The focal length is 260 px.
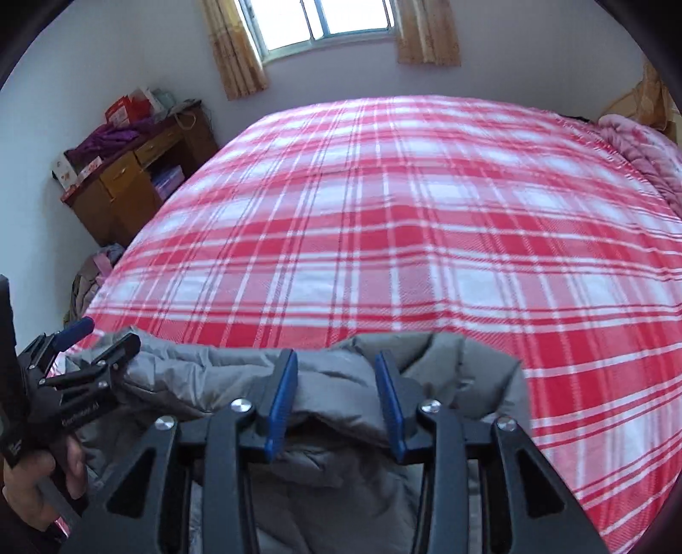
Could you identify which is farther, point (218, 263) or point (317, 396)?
point (218, 263)

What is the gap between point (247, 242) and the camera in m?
0.321

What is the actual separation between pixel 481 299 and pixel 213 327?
0.841 feet

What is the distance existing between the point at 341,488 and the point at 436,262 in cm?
20.4

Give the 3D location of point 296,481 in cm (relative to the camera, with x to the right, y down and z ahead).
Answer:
(-2.0, 10.0, 11.0)

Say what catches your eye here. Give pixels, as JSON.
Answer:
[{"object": "jacket", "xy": [341, 460]}]

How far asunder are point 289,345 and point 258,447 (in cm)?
15.3

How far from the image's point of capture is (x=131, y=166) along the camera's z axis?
0.945 meters

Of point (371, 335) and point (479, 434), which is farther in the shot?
point (371, 335)

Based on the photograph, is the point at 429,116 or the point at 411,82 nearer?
the point at 429,116

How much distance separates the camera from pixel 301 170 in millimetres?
426

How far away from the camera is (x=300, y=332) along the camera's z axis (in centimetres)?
22.4

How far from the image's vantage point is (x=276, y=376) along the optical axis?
9.4 cm

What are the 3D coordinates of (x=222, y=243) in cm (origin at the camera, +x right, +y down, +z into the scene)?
(-15.2, -6.6, 33.3)

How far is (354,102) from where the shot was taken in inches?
30.61

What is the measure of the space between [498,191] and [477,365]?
10.72 inches

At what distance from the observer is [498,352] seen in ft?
0.468

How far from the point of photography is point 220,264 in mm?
305
